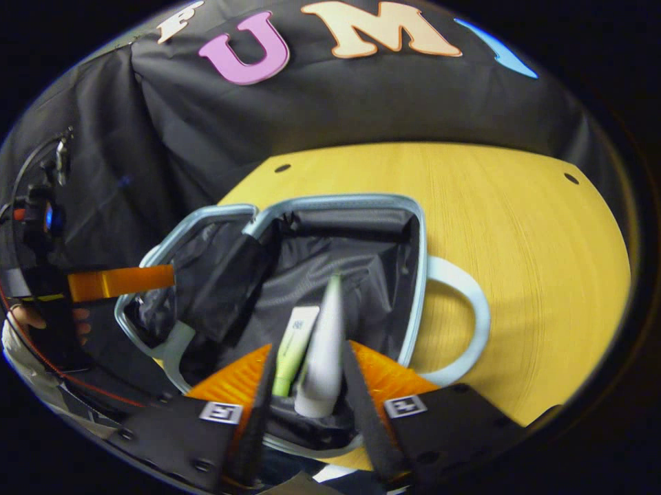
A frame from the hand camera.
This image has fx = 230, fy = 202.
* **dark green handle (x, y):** Not in view.
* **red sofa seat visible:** NO.
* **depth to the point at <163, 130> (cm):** 53.3
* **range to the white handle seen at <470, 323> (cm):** 20.5
